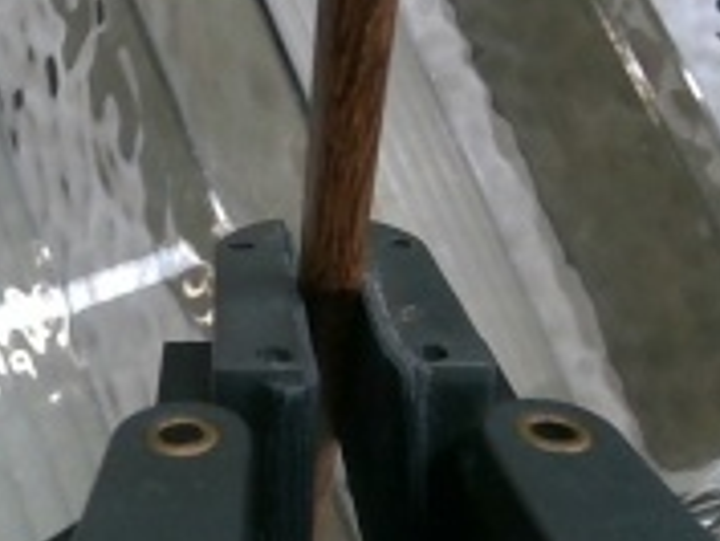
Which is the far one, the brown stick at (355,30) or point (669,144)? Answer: point (669,144)
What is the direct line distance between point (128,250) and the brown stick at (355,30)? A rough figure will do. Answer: 13 centimetres
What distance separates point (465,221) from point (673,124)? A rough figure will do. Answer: 8 centimetres
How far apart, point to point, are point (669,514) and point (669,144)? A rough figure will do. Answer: 26 centimetres
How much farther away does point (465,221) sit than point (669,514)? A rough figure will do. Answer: 28 centimetres
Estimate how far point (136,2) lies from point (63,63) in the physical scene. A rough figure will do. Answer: 3 centimetres
